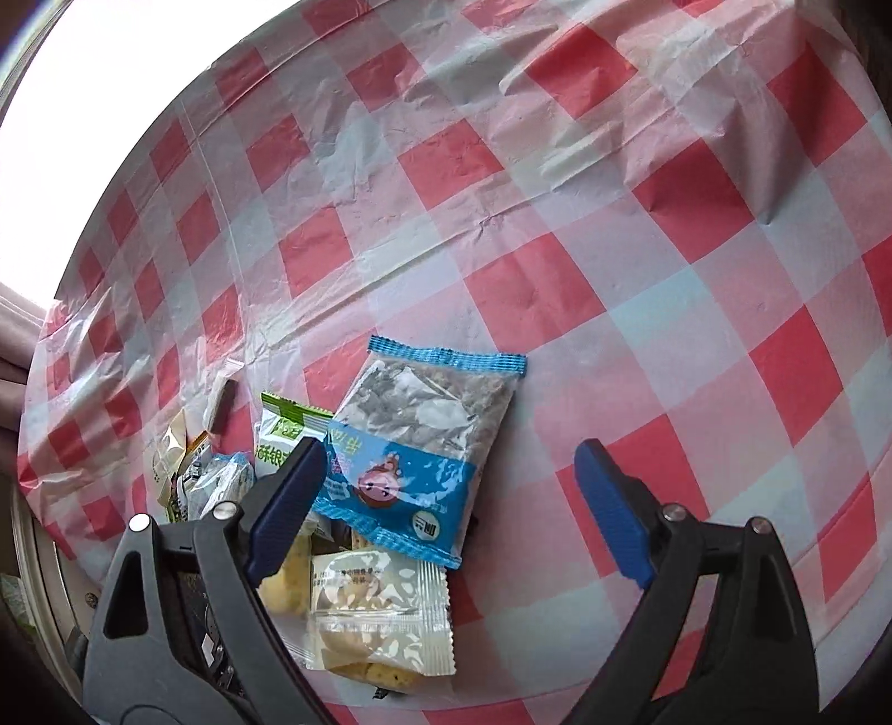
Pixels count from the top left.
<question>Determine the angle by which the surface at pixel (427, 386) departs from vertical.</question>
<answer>~60 degrees</answer>
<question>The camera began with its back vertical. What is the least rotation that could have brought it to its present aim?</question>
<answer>~64 degrees</answer>
